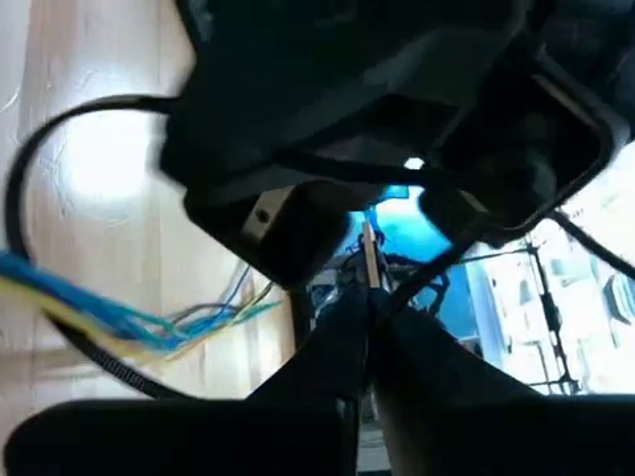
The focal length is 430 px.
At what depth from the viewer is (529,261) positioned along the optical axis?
3232mm

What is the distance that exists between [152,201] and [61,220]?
0.068m

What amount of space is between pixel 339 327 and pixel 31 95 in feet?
0.537

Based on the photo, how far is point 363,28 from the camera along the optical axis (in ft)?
0.258

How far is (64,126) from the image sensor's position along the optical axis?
18.5 cm

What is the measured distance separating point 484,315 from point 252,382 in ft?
10.594

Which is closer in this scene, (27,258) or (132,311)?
(27,258)

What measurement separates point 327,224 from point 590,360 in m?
3.516

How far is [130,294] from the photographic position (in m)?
0.209

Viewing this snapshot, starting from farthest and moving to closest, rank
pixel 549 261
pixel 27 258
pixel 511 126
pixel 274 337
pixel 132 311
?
pixel 549 261
pixel 274 337
pixel 132 311
pixel 27 258
pixel 511 126

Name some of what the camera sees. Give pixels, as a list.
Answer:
- thin strand [372, 262]
- black looped cord [15, 191]

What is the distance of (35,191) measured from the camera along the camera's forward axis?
16.5 centimetres

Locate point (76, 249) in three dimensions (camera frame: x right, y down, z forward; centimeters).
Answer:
(-9.9, 0.5, 18.0)

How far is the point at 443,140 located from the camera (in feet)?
0.466

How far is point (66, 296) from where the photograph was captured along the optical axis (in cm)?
16.7

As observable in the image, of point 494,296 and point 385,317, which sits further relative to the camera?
point 494,296

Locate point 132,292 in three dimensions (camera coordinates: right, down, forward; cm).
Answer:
(-8.9, 2.7, 21.1)

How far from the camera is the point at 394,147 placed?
12.7 cm
